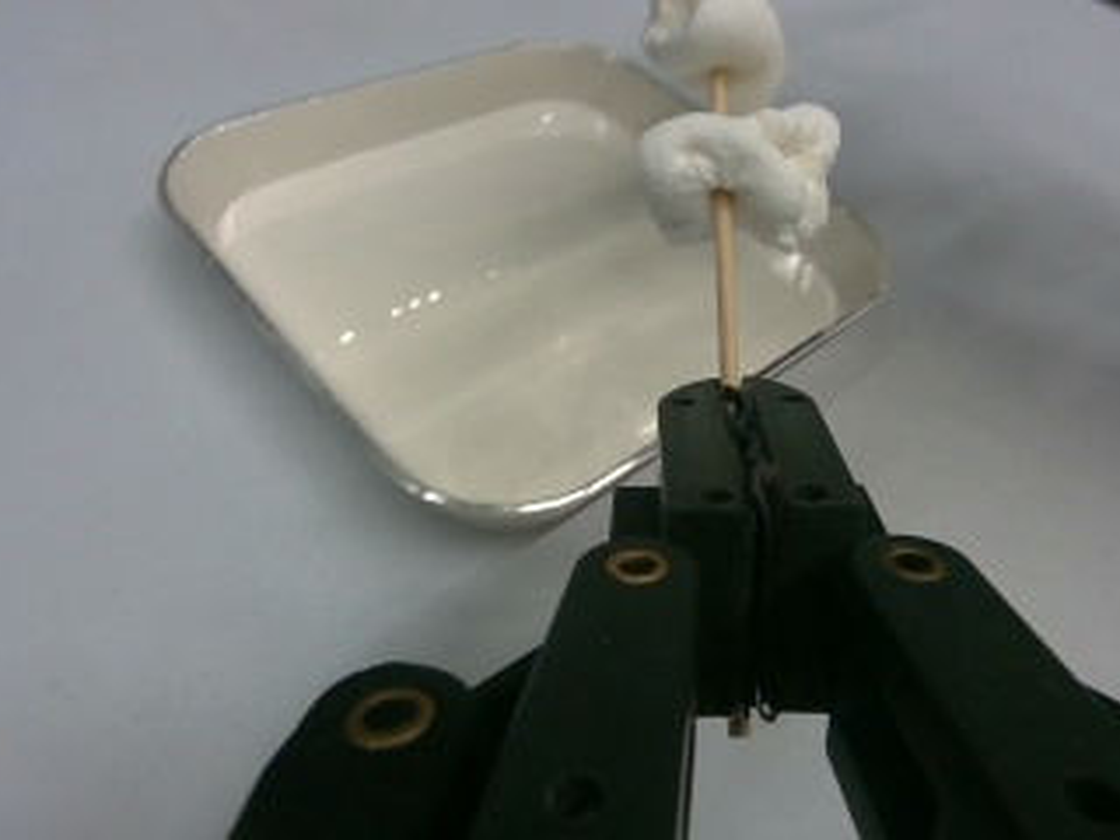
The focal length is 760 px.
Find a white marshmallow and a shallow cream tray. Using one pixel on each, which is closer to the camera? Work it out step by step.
White marshmallow: pixel (757, 155), depth: about 14.7 cm
Shallow cream tray: pixel (414, 208), depth: about 22.1 cm
Depths: 14.7 < 22.1
Answer: white marshmallow
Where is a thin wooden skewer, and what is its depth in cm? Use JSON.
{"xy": [722, 201], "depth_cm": 15.7}
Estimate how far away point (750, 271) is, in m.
0.225
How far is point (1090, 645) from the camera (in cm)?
16.8
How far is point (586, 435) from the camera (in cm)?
17.9
